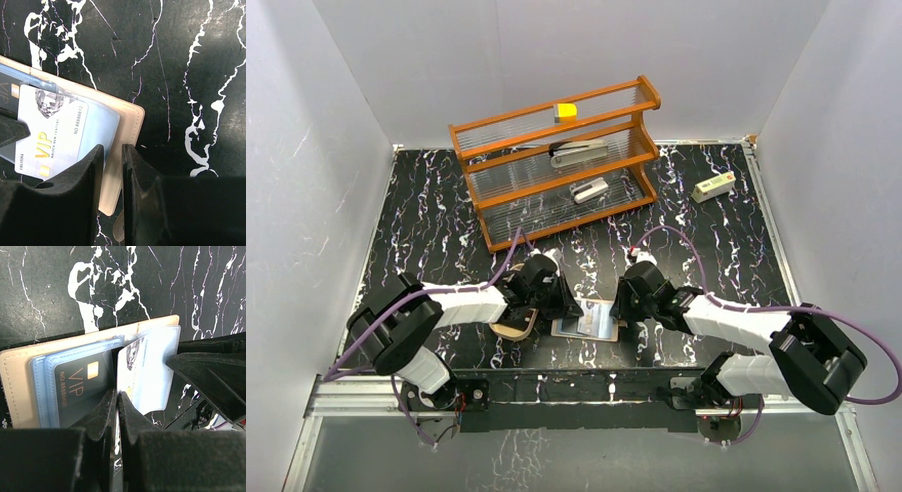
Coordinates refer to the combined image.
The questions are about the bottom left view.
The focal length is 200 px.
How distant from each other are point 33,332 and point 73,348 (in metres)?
0.02

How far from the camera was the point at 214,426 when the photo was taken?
46.7 centimetres

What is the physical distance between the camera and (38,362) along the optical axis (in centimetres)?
10.7

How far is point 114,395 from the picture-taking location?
0.440 ft

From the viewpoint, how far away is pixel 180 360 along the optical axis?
0.587 ft

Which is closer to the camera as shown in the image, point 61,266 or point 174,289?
point 61,266

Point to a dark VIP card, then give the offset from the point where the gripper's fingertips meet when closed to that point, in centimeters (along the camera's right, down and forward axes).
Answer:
[80, 384], offset (-2.4, -1.0, -1.8)

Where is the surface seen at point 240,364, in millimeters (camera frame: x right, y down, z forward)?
(88, -4, 151)

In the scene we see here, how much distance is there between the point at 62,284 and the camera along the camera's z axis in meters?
0.11

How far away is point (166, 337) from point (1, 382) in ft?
0.44

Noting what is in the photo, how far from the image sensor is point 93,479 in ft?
0.18

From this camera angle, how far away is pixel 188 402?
30.7cm

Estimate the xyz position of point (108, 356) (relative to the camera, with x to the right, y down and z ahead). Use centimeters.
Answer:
(-1.0, -0.9, 14.4)

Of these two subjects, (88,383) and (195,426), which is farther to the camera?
(195,426)

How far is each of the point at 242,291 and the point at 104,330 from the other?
249 mm

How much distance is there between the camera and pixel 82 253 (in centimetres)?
10.9

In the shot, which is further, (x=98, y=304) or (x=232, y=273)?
(x=232, y=273)

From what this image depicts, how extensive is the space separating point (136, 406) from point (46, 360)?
0.11 meters
